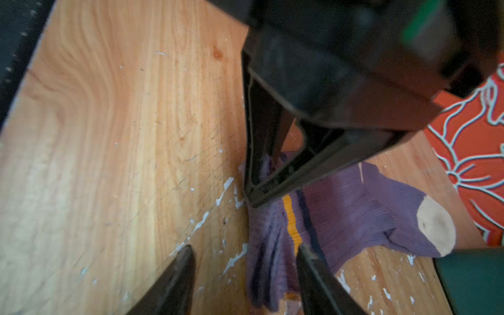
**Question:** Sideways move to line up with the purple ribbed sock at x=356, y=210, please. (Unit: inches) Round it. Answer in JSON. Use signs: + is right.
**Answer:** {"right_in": 4}

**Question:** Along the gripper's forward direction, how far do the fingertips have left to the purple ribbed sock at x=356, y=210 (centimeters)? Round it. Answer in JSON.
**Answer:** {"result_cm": 7}

